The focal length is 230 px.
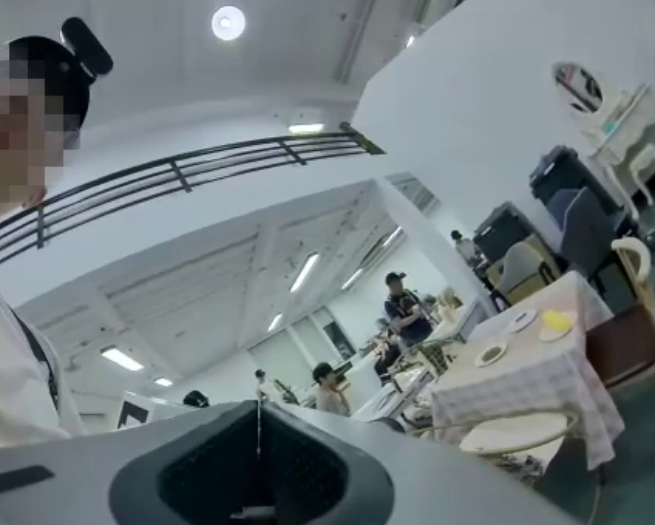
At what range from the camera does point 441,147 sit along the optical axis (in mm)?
3075

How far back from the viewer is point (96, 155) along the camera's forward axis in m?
2.019

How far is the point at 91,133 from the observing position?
202.5 cm

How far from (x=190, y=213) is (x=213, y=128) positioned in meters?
2.356

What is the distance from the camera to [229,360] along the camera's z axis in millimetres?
5102

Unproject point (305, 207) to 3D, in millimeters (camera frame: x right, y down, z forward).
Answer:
(-227, -591, 2515)

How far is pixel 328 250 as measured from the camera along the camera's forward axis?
183.31 inches

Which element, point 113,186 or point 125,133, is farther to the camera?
point 125,133

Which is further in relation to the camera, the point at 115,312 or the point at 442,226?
the point at 442,226

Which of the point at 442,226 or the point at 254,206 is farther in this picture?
the point at 442,226

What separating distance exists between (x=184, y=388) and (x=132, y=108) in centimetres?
575.4

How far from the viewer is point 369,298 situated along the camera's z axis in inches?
263.36

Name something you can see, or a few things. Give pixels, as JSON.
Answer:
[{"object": "small wicker chair", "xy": [519, 440]}]

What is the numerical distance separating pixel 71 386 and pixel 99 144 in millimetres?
3940

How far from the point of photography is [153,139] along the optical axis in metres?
2.570

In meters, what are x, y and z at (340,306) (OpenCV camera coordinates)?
(0.398, 1.256, 6.762)

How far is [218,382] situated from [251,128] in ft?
17.896

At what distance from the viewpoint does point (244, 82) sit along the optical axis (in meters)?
3.772
